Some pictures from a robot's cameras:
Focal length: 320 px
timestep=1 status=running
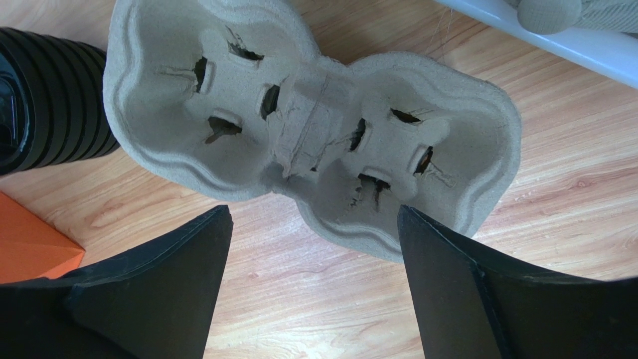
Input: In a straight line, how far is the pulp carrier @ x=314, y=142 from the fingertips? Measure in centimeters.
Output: 3.5
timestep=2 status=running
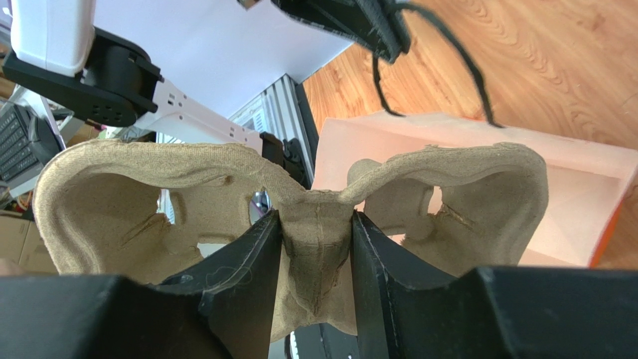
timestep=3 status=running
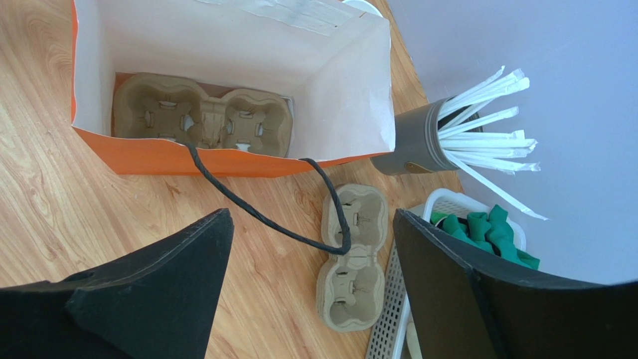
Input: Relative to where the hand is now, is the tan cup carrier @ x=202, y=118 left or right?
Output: left
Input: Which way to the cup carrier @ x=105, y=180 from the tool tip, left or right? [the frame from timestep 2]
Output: left
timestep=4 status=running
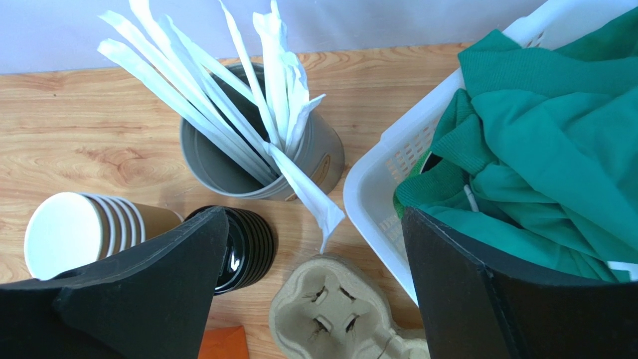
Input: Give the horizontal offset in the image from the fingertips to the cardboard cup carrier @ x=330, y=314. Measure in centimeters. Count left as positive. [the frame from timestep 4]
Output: -1.7
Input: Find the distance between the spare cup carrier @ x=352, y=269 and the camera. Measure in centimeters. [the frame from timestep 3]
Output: 50.3
